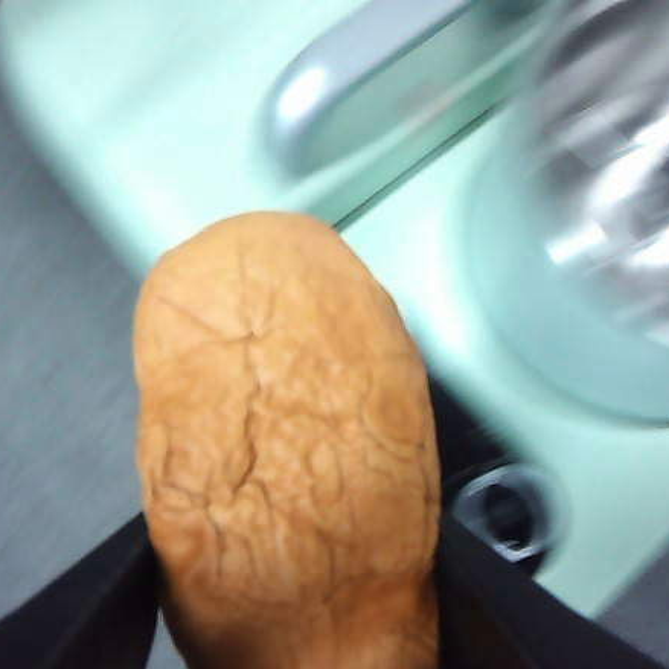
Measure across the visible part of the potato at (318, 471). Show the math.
Actual size ≈ 4.7 cm
Edge pixels: (141, 479), (440, 467)
Size in pixels = √((440 − 141)² + (479 − 467)²) = 299 px
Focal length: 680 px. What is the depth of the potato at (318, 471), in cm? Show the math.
Depth = focal length × actual size ÷ size in pixels = 680 × 4.7 ÷ 299 = 10.7 cm
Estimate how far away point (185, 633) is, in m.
0.101
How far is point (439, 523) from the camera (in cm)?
11.0
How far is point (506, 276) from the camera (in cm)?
24.5
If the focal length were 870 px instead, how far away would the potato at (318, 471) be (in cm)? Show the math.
Depth = focal length × actual size ÷ size in pixels = 870 × 4.7 ÷ 299 = 13.7 cm
